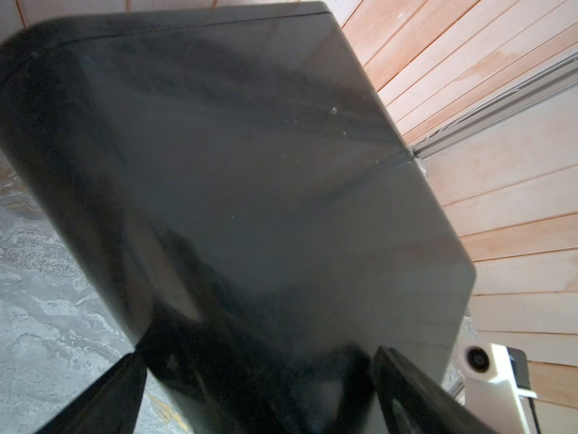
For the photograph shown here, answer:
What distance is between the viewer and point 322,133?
13.6 centimetres

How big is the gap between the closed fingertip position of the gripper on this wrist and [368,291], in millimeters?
55

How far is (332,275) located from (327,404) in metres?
0.042

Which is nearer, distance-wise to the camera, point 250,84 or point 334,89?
point 250,84

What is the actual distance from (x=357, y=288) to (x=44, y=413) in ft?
0.772

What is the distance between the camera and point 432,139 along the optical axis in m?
0.611

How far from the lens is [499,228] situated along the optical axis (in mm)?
554

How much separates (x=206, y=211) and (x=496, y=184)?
65.4 centimetres

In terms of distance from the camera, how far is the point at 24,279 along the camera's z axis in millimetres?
162

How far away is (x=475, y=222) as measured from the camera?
1.908 feet

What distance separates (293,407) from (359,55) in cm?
36.8

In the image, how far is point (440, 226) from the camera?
0.603 feet

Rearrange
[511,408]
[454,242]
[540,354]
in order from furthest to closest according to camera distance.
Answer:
[540,354] > [511,408] > [454,242]

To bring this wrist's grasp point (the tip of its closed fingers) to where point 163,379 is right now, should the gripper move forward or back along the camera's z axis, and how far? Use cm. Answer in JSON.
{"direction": "back", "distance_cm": 2.6}

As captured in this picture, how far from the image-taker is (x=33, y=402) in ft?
0.492

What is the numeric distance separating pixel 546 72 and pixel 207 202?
0.635 metres

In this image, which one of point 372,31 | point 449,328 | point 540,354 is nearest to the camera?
point 449,328

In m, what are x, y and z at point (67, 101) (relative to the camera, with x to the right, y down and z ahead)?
(-0.069, -0.034, 0.068)

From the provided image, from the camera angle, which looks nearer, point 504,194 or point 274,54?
point 274,54

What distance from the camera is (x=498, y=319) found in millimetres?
558

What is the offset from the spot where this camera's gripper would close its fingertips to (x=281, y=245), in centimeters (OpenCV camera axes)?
(0.8, -4.1, 0.1)

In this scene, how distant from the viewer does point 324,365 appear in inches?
3.34

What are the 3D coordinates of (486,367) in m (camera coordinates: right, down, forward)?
(0.174, 0.125, 0.237)

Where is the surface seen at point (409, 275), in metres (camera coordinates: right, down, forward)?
(0.064, 0.030, 0.140)

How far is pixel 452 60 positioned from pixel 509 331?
50.4cm

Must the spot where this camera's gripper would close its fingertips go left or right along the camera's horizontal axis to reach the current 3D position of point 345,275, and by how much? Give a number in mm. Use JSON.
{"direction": "right", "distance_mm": 36}
